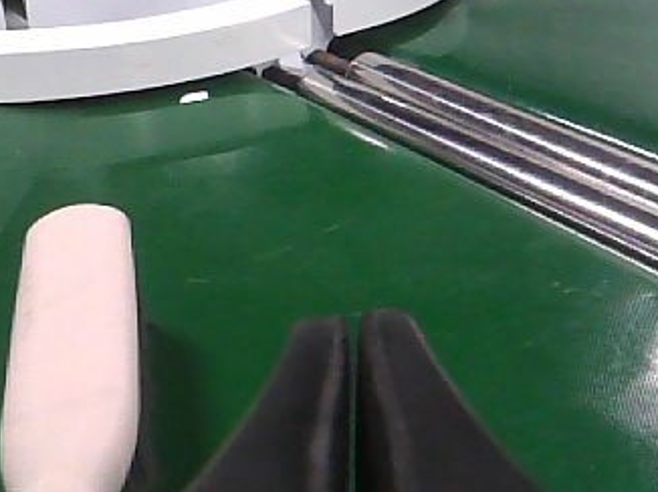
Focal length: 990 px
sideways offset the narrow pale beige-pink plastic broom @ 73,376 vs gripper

With respect to the gripper tips, the lateral displacement of the narrow pale beige-pink plastic broom @ 73,376 is 7.7 centimeters left.

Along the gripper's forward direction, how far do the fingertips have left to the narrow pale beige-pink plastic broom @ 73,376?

The gripper's remaining advance to be level with the narrow pale beige-pink plastic broom @ 73,376 is 14.0 centimeters.

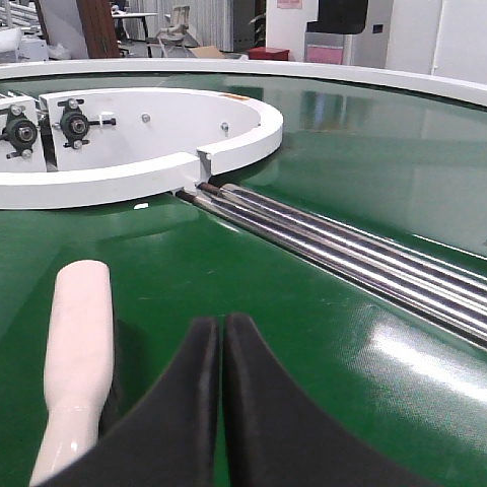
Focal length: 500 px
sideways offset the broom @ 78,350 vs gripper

With respect to the gripper tips, the lateral displacement of the broom @ 78,350 is 7.7 centimeters left.

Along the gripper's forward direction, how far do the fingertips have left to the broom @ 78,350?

The gripper's remaining advance to be level with the broom @ 78,350 is 13.6 centimeters.

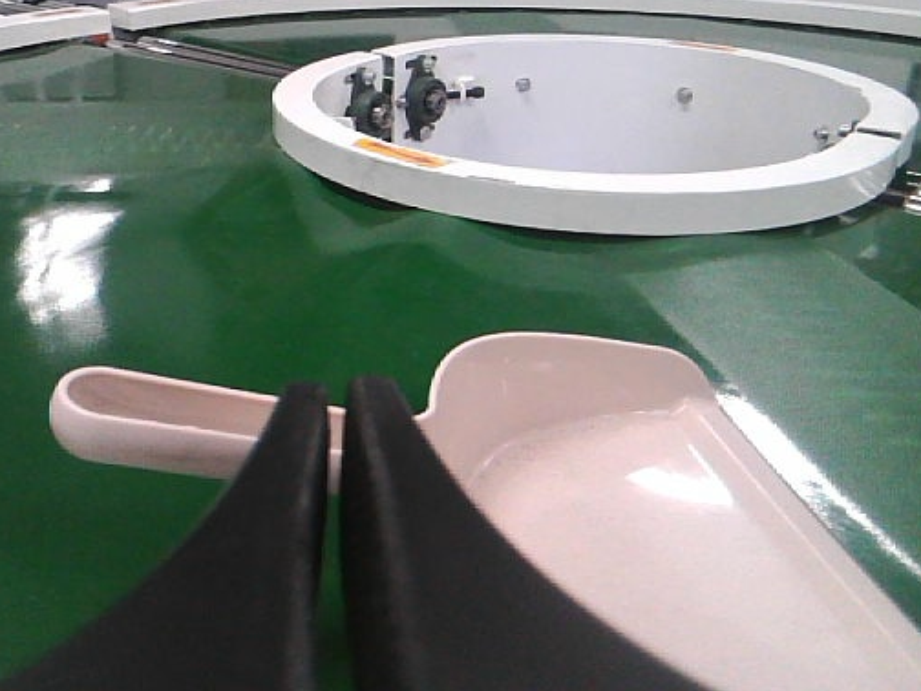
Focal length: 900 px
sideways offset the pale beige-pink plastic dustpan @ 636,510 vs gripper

With respect to the gripper tips, the lateral displacement of the pale beige-pink plastic dustpan @ 636,510 is 12.4 centimeters right.

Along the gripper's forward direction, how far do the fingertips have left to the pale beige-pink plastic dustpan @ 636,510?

The gripper's remaining advance to be level with the pale beige-pink plastic dustpan @ 636,510 is 19.4 centimeters.

